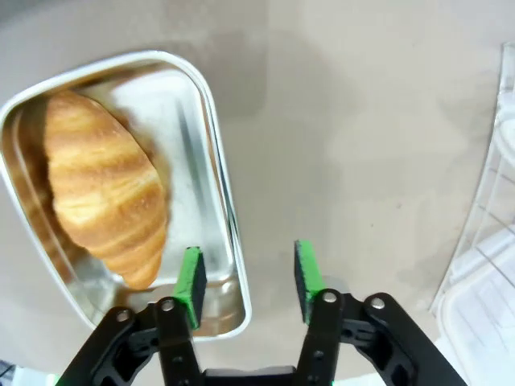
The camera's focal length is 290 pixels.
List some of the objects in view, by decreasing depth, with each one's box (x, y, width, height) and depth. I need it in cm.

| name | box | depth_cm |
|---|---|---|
| white wire rack | [431, 43, 84, 342] | 21.3 |
| metal tray | [0, 51, 251, 289] | 16.8 |
| croissant | [44, 91, 123, 199] | 14.7 |

